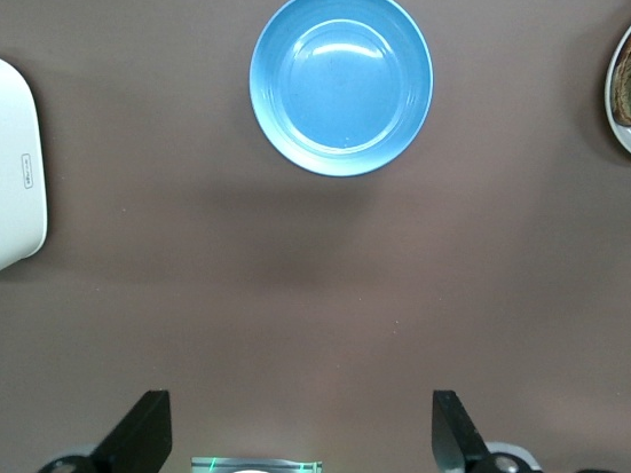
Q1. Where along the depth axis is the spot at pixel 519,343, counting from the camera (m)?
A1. 0.611 metres

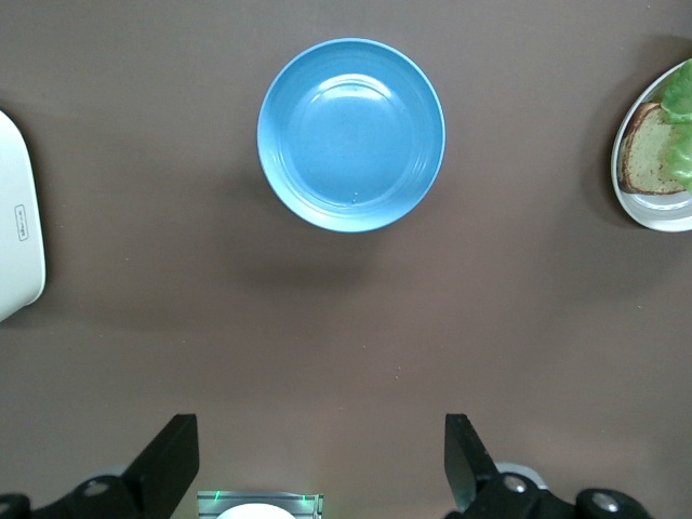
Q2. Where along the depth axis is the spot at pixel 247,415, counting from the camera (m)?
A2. 0.599 metres

